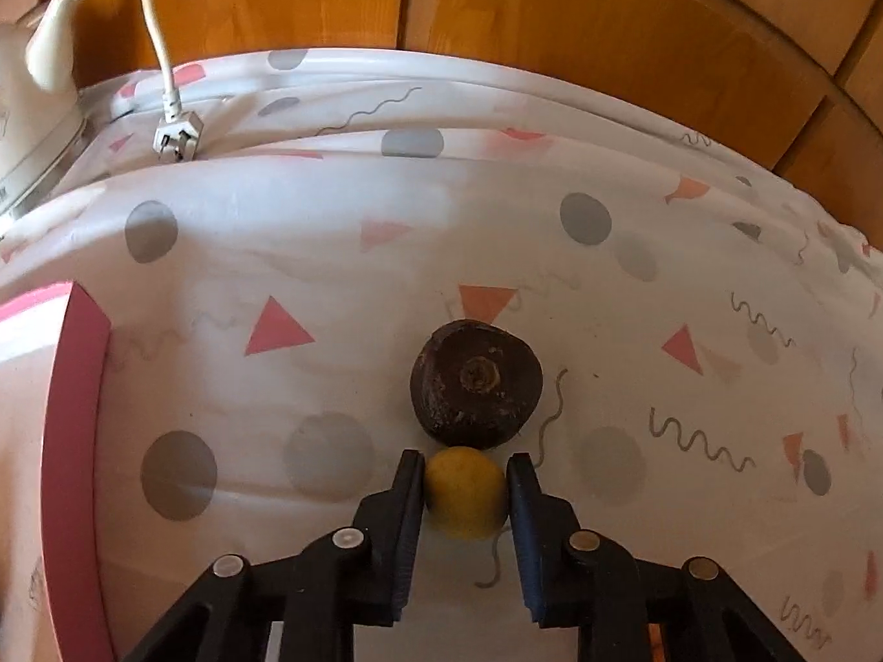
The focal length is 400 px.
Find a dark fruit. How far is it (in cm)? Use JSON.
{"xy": [475, 383], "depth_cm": 12.1}
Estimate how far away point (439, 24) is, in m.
0.214
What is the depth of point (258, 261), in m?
0.149
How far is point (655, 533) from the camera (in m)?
0.129
